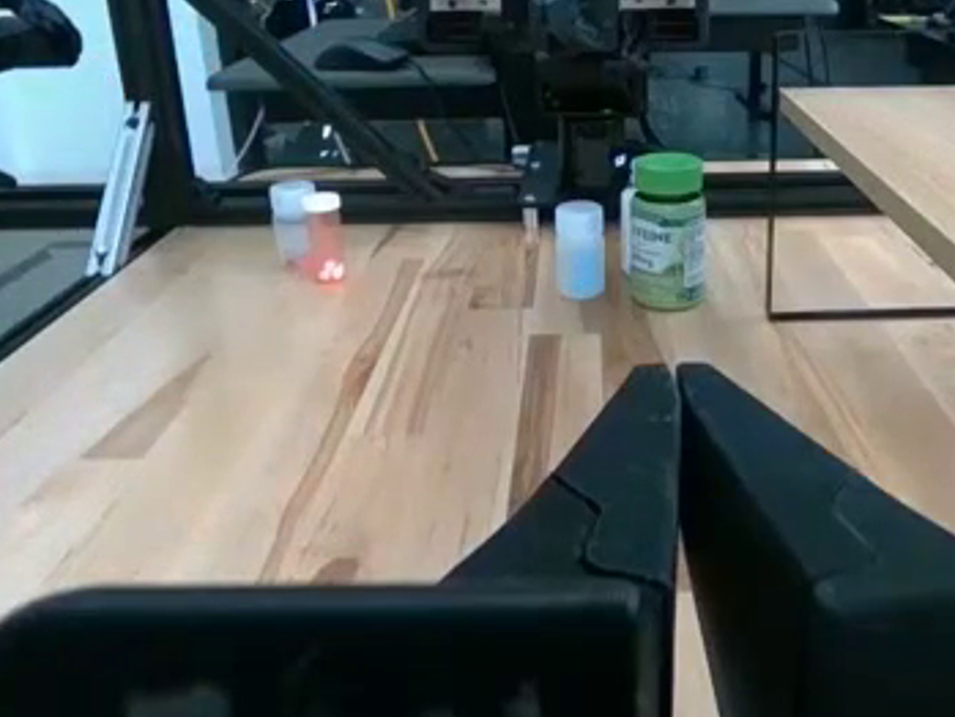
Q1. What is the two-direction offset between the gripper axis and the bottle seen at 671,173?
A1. right 0.034 meters, down 0.094 meters

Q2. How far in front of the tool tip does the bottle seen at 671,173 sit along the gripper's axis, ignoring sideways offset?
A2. around 0.436 meters

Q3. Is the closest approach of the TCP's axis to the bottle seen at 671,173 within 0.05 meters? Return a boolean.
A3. false

